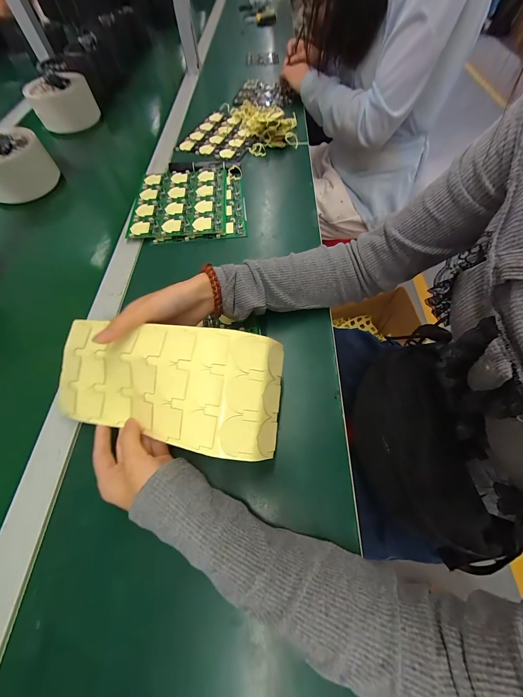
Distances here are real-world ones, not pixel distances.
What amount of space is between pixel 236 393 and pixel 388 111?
25.24 inches

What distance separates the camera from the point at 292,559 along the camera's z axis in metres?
0.195

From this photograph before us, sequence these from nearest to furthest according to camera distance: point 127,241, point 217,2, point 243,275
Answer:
point 243,275 → point 127,241 → point 217,2

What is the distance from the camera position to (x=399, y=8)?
42.8 centimetres

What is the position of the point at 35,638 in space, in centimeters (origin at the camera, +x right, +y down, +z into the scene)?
(-19.0, 24.3, 21.5)

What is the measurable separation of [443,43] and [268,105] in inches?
15.11

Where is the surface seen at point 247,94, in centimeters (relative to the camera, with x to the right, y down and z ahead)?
(-3.7, -67.0, 67.7)

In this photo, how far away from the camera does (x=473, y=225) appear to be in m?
0.226

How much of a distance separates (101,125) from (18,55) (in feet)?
2.809

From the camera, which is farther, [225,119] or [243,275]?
[225,119]

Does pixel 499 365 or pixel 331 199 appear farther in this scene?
pixel 331 199

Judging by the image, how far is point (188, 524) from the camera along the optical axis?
191mm

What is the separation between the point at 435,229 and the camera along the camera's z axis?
0.796ft

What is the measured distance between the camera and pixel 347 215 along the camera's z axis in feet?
2.301

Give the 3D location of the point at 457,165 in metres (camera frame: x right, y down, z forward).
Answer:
(0.167, -0.156, 0.219)

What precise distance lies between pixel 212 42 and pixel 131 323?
1281 millimetres

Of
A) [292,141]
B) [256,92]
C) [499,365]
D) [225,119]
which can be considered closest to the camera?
[499,365]

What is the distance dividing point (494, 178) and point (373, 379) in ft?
0.931

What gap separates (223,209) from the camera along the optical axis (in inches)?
17.56

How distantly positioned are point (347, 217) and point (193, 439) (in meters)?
0.716

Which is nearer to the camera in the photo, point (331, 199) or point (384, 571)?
point (384, 571)

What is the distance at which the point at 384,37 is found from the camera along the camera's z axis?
471mm

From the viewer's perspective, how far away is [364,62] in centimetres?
53.0
